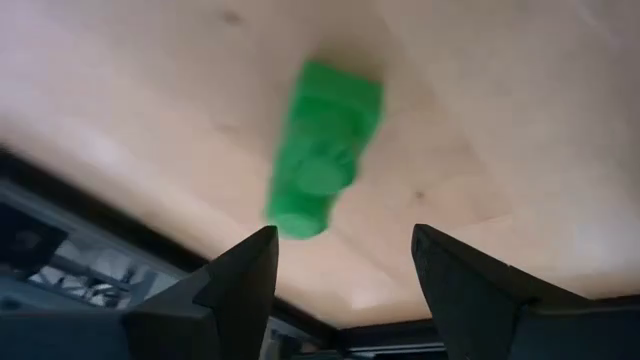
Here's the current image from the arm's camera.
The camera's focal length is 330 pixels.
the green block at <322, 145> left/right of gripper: left
